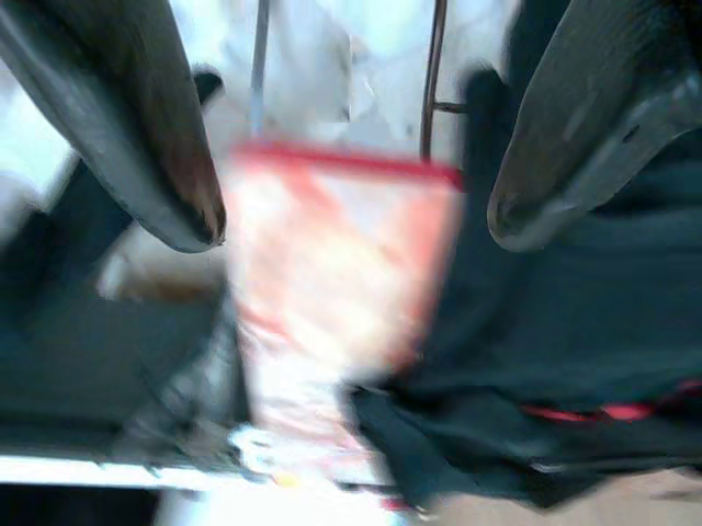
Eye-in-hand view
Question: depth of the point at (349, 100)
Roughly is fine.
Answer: 93 centimeters

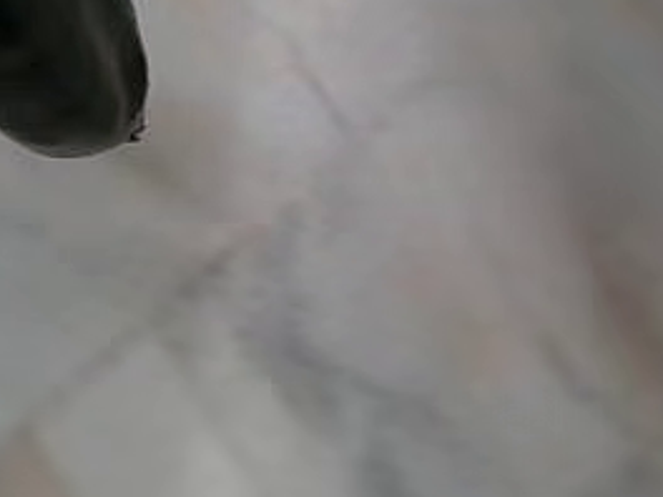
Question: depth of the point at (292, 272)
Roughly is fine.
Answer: 66 centimeters

